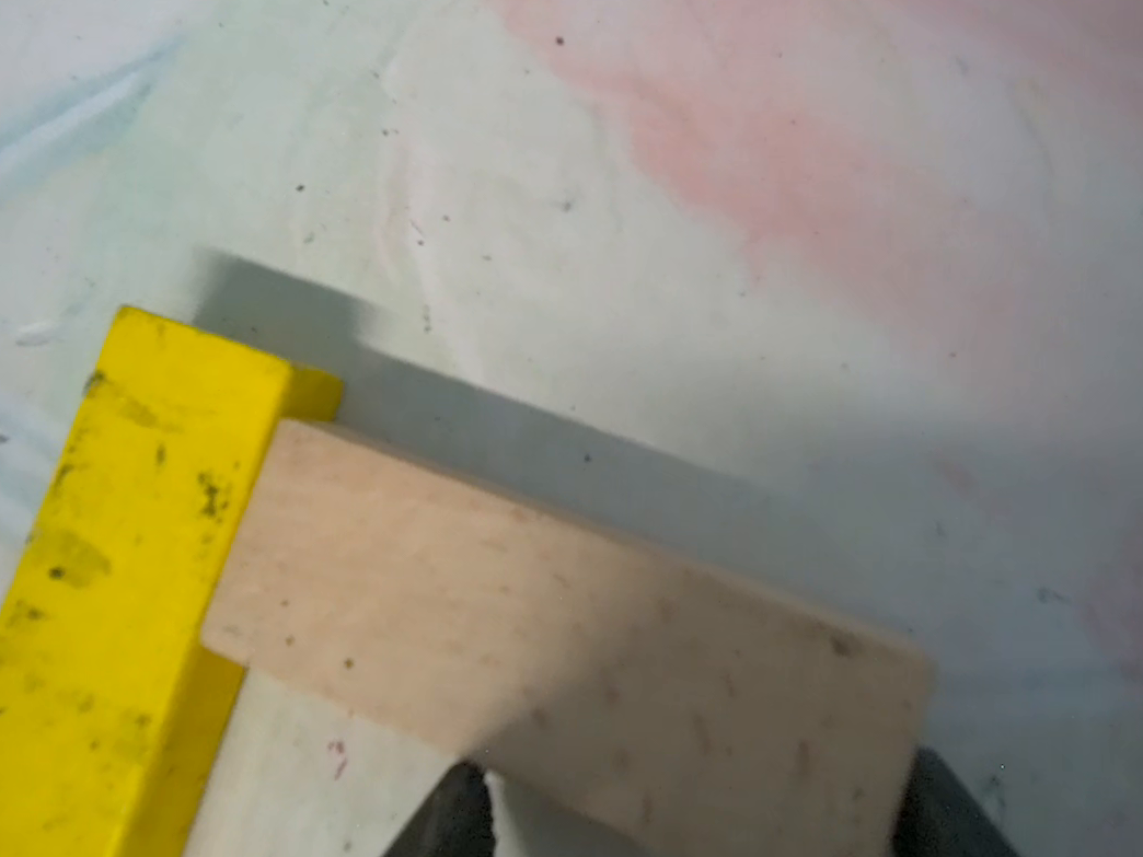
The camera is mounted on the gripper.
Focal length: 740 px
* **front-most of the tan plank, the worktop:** the tan plank
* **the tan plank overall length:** 9 cm
